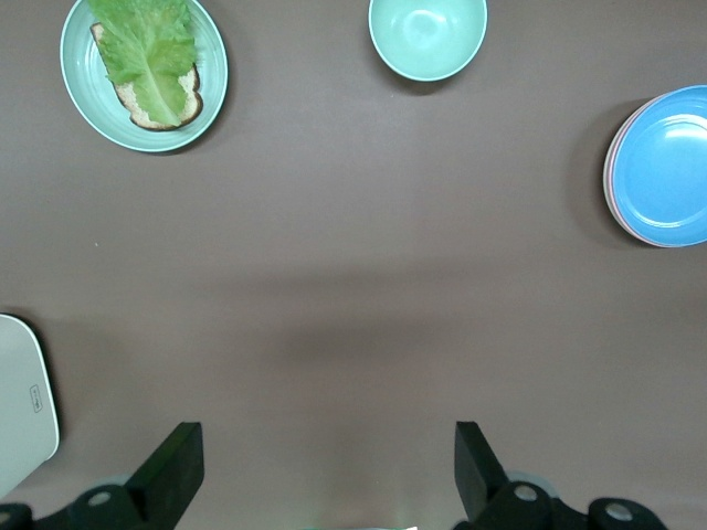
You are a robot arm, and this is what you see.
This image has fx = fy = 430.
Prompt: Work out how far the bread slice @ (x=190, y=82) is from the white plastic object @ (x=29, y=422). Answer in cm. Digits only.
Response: 49.7

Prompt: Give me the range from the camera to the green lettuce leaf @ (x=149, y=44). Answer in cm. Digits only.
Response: 49.7

